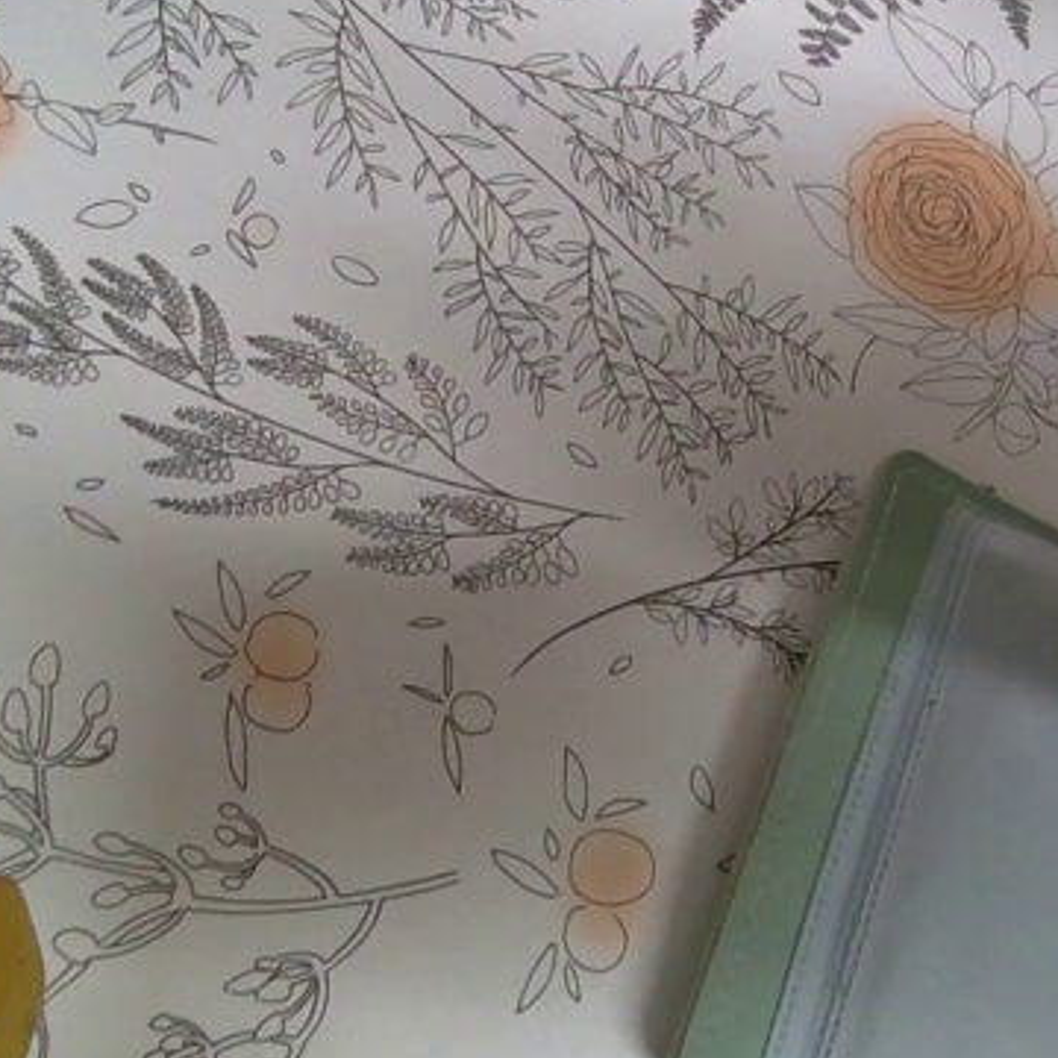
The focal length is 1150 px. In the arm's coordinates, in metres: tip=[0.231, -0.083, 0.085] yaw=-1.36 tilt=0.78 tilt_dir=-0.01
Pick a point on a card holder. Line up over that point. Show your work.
Card holder: pixel (985, 883)
Spot straight below the gripper: (489, 894)
Error right in the image ≈ 0.072 m
Error up in the image ≈ 0.000 m
Image right, in the arm's axes = (cos(yaw), sin(yaw)) = (cos(-1.36), sin(-1.36)) = (0.209, -0.978)
Image up, in the arm's axes = (-sin(yaw), cos(yaw)) = (0.978, 0.209)
Move = error right * image right + error up * image up = 0.072 * (0.209, -0.978) + 0.000 * (0.978, 0.209) = (0.015, -0.070) m
Goal = tip + move = (0.231, -0.083) + (0.015, -0.070) = (0.246, -0.153) m
Distance to move = sqrt(0.015^2 + (-0.070)^2) = 0.072 m
Lined up to begin with (within 0.02 m)? 0.072 >= 0.02, so no
